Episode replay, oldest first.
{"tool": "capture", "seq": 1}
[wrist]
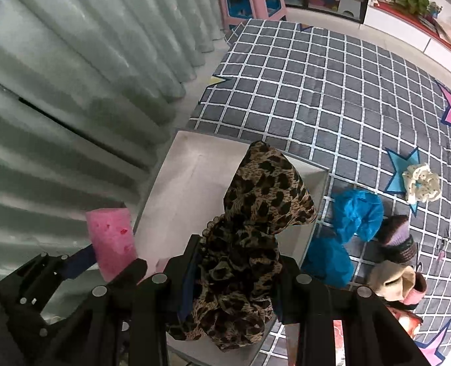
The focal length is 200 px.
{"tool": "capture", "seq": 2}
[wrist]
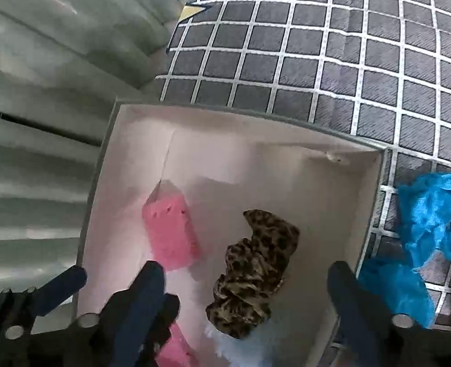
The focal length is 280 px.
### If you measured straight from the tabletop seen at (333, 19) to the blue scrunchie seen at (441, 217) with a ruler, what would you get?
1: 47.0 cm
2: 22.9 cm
2: 22.9 cm

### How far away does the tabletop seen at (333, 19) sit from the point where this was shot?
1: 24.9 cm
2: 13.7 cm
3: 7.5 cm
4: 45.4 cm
1: 24.9 cm

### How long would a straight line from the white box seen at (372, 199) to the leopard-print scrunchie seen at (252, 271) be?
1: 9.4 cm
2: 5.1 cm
1: 9.4 cm

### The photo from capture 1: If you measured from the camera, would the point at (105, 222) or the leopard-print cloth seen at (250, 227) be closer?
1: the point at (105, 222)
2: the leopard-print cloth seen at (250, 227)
2: the leopard-print cloth seen at (250, 227)

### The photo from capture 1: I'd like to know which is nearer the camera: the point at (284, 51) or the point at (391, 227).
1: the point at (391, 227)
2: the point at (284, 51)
1: the point at (391, 227)

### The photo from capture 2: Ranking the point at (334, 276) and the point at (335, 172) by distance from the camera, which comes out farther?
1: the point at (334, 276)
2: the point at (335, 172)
2: the point at (335, 172)

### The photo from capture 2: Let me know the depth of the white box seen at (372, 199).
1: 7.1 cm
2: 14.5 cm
2: 14.5 cm

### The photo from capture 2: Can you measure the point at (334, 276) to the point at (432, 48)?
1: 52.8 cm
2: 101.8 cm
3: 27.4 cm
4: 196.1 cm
3: 27.4 cm

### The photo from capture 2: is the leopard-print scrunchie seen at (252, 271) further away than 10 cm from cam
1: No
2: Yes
2: Yes

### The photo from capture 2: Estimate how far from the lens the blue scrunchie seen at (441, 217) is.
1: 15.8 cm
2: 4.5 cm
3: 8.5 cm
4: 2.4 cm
1: 15.8 cm

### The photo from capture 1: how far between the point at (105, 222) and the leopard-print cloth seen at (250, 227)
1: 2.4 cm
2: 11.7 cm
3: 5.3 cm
2: 11.7 cm

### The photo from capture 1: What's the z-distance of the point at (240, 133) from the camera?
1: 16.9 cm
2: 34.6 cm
2: 34.6 cm

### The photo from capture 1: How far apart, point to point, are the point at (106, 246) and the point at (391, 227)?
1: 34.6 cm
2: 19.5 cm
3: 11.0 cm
1: 34.6 cm

